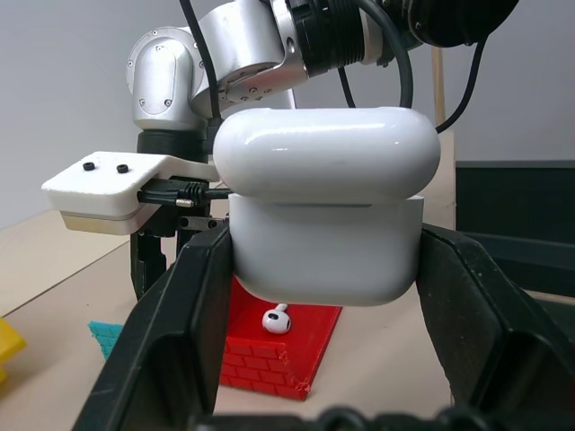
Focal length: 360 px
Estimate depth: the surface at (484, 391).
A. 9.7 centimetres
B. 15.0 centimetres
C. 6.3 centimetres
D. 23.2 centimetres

C.

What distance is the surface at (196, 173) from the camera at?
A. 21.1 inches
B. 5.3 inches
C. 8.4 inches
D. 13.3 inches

C.

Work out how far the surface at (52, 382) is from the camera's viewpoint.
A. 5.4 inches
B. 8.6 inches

B.

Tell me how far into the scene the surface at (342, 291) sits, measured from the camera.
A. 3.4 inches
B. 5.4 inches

A.

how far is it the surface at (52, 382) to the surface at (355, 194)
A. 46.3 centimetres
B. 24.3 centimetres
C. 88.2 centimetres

B.

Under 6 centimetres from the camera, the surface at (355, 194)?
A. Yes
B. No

B.

